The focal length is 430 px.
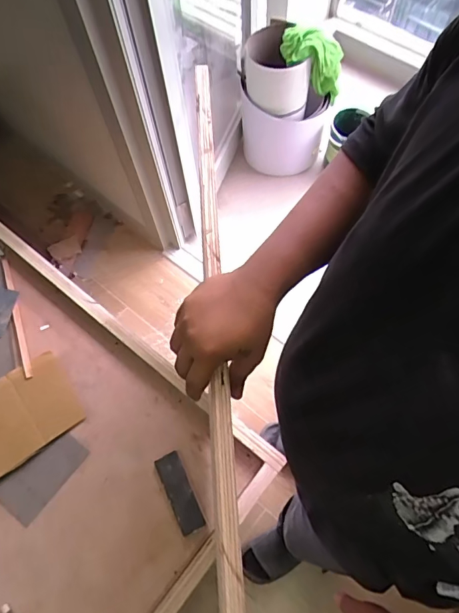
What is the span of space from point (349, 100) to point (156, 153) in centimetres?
109.8

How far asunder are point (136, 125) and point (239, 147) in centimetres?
59.0

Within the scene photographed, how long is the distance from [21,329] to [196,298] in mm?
859

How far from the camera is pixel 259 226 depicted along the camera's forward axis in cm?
177.9

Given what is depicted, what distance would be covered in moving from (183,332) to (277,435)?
3.084 ft

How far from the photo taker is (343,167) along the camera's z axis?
0.456 metres

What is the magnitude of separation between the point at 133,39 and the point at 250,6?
2.010 feet

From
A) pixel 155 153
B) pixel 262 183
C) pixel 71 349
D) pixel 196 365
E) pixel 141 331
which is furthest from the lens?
pixel 262 183

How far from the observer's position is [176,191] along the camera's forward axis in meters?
1.443

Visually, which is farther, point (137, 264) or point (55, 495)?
point (137, 264)

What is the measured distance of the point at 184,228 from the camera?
1.569 metres

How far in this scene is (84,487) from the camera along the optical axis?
0.984 metres

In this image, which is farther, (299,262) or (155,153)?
(155,153)

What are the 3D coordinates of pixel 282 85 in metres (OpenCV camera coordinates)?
(0.164, -0.681, 1.339)

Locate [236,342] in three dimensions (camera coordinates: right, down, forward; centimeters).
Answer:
(0.7, 3.5, 41.9)

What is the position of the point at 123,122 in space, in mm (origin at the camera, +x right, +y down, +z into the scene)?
(-311, -541, 1276)

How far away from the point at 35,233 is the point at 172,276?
52.7 cm

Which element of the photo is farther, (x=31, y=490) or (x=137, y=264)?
(x=137, y=264)

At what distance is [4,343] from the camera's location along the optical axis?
1117 mm

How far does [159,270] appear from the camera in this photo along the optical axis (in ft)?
5.069

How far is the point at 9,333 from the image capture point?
1.127m

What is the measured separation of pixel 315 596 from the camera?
1171 millimetres

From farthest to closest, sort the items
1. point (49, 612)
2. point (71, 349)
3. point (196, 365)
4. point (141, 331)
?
point (141, 331), point (71, 349), point (49, 612), point (196, 365)
